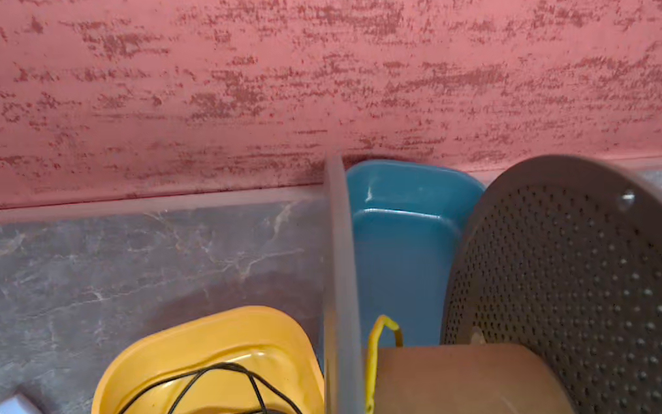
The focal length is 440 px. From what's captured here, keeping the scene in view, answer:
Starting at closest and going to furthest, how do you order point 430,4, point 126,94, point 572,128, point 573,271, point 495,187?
point 573,271, point 495,187, point 430,4, point 126,94, point 572,128

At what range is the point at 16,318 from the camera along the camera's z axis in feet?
1.359

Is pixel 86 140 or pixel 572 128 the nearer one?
pixel 86 140

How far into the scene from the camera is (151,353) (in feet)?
1.131

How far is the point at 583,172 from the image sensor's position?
111 millimetres

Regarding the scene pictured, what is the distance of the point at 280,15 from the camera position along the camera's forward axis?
383mm

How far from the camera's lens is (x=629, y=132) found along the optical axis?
561 mm

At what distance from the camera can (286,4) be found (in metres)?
0.377

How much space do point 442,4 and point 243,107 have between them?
0.200 metres

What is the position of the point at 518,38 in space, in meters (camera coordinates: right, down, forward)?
(0.178, -0.145, 0.432)

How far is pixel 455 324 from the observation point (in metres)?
0.190

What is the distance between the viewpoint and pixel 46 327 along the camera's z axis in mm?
411

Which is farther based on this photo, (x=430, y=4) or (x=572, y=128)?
(x=572, y=128)

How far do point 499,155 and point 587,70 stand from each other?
0.127 metres

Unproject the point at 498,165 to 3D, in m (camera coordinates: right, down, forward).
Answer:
(0.220, -0.047, 0.578)

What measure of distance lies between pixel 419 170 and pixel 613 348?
1.233 feet

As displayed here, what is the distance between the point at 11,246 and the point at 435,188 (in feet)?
1.444
